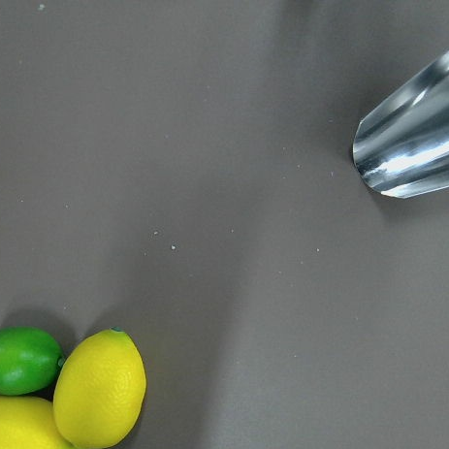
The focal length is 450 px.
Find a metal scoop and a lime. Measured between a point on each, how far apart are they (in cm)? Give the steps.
Metal scoop: pixel (440, 133), depth: about 33.4 cm
Lime: pixel (18, 359), depth: about 34.3 cm
Gap in the image plane: about 36.1 cm
Depth gap = 34.3 - 33.4 = 0.9 cm
Straight-line distance = sqrt(gap in the image plane^2 + depth gap^2) = sqrt(36.1^2 + 0.9^2) = 36.1 cm
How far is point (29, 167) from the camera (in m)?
0.396
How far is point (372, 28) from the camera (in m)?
0.364
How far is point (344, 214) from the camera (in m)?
0.361
